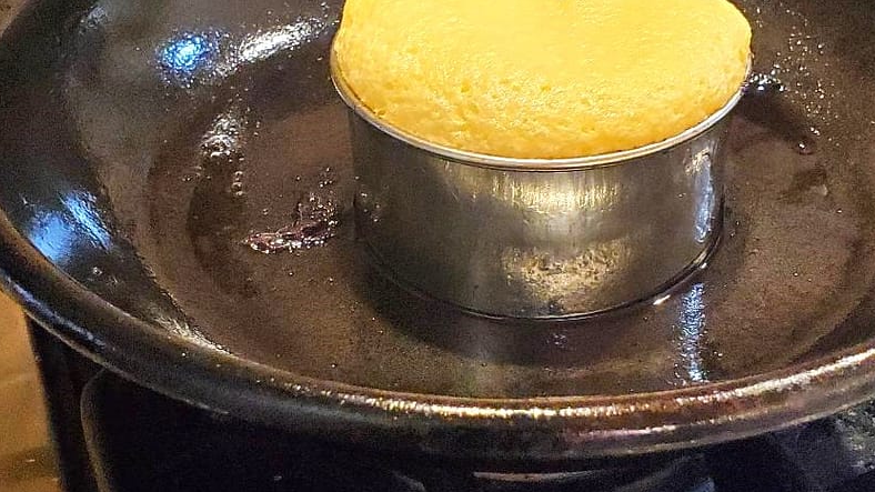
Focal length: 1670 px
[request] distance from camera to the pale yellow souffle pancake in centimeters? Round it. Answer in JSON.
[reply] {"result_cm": 42}
